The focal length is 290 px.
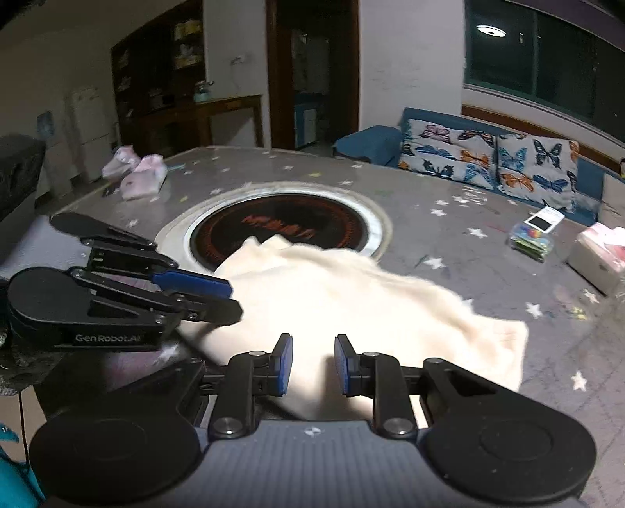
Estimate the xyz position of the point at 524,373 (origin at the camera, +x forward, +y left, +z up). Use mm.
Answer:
(178, -173, -84)

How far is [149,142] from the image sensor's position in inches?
100.38

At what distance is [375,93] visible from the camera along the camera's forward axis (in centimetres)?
186.2

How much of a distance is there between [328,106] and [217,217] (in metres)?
3.669

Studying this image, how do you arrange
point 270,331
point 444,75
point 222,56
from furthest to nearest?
point 222,56 > point 444,75 > point 270,331

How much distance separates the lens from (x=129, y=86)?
9.961ft

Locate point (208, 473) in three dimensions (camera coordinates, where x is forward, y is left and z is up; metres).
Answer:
(0.040, 0.019, -0.036)

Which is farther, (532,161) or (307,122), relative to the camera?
(307,122)

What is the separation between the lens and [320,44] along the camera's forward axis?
9.950 feet

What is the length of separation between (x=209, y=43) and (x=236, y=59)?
44.8 cm

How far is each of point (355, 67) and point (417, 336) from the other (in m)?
2.272

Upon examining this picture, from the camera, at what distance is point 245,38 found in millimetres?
2004

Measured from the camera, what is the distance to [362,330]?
0.204 metres

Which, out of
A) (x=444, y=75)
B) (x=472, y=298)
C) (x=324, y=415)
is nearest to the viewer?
(x=324, y=415)

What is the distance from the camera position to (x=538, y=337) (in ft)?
0.675

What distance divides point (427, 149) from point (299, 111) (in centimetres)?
193.8

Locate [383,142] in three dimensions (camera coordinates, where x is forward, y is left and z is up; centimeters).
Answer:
(148.0, -40.0, 71.2)

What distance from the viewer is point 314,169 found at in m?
0.573

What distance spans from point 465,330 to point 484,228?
0.252 m

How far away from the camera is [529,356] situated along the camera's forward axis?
19.1 cm

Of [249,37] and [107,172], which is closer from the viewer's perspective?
[107,172]

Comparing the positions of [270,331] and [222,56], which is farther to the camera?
[222,56]

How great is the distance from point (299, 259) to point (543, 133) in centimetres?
241.9
